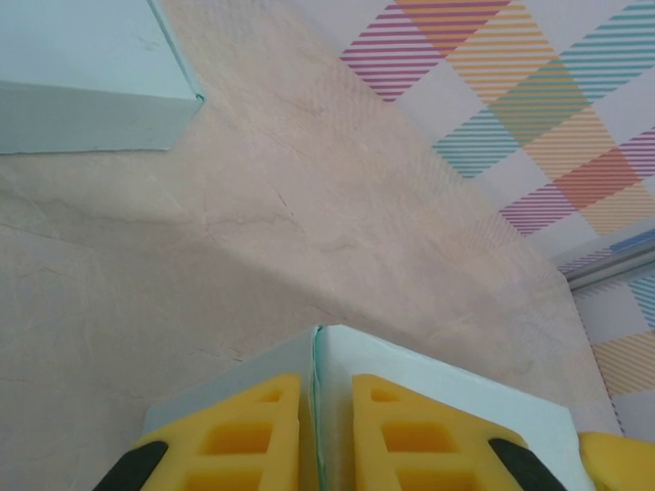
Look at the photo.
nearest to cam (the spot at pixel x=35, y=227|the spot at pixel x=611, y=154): the spot at pixel x=35, y=227
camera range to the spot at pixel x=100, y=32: 171 millimeters
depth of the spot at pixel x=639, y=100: 479 millimeters
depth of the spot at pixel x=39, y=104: 149 millimeters
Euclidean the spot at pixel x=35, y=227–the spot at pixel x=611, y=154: 645 millimeters
